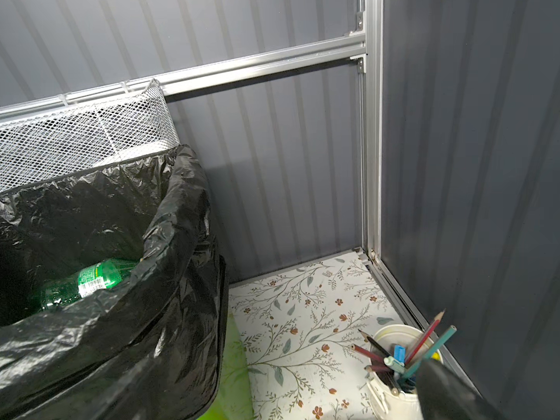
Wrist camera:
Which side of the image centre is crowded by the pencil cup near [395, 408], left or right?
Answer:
right
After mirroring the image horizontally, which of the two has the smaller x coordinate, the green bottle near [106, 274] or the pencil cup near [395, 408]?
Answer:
the pencil cup
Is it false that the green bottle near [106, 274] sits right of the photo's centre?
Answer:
yes
